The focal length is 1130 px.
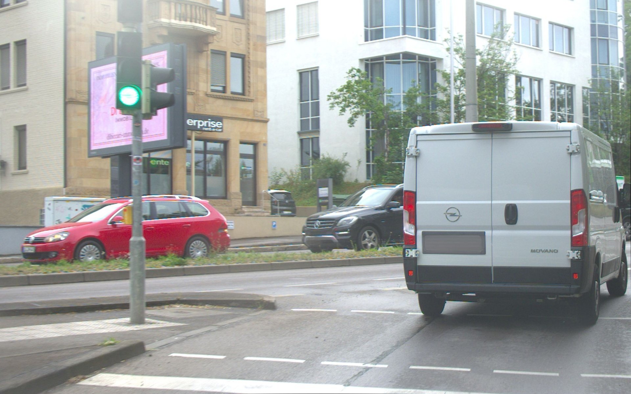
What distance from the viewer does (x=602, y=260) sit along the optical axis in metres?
12.5

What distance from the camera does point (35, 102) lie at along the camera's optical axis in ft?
141

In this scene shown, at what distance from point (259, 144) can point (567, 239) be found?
37.5m

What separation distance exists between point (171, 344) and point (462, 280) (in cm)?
333

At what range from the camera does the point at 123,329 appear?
11162 mm

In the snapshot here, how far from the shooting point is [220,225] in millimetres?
24109

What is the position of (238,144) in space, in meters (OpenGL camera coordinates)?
(-3.11, 2.01, -46.69)

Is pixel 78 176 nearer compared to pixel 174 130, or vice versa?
pixel 174 130

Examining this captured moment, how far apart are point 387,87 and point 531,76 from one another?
11.9m

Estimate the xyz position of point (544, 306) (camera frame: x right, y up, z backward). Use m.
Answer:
(2.51, -1.23, -12.23)

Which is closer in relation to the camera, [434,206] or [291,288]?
[434,206]

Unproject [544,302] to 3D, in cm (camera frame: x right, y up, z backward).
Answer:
(253, -120, -1237)

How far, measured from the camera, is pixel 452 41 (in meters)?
56.5

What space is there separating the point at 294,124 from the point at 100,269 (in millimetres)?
41257

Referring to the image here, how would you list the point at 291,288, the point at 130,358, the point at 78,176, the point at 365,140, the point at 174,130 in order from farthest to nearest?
the point at 365,140 > the point at 78,176 > the point at 174,130 > the point at 291,288 > the point at 130,358

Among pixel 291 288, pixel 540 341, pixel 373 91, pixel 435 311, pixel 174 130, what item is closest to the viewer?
pixel 540 341

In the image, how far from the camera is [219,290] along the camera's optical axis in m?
16.3

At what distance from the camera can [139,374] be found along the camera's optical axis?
869cm

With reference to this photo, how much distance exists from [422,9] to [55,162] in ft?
73.7

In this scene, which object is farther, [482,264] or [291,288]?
[291,288]

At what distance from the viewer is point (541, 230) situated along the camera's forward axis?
1155cm

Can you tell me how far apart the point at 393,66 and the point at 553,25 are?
1224 cm

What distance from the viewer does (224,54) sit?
46.4m
